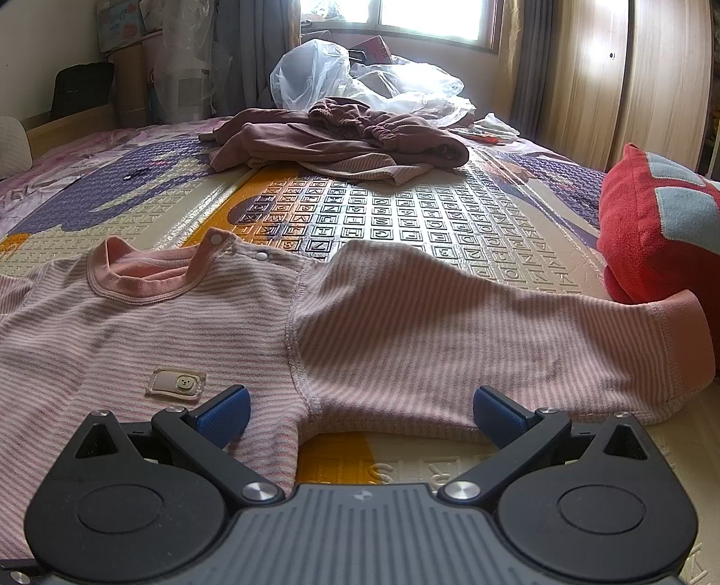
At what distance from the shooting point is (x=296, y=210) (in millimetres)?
330

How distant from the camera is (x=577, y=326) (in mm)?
193

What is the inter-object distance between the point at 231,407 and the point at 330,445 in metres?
0.05

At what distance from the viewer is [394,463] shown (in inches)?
5.10

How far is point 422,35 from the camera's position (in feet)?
4.94

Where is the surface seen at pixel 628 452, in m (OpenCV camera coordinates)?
(0.069, 0.040, 0.062)

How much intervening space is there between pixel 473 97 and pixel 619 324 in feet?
6.25

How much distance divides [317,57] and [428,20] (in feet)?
3.79

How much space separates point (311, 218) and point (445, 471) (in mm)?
251

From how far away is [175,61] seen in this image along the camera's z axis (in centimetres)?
114.5

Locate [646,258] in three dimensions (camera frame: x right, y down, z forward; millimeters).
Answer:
(182, -25, 164)

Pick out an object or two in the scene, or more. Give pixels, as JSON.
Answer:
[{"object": "window", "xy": [391, 14]}]

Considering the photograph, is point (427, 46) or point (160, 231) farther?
point (427, 46)

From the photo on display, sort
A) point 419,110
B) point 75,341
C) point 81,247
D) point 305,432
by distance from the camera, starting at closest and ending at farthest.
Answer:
point 305,432 < point 75,341 < point 81,247 < point 419,110

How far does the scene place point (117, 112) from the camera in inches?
50.59

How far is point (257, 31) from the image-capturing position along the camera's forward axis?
1248 mm

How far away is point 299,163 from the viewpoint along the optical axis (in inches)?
17.65

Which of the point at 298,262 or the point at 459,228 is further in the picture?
the point at 459,228
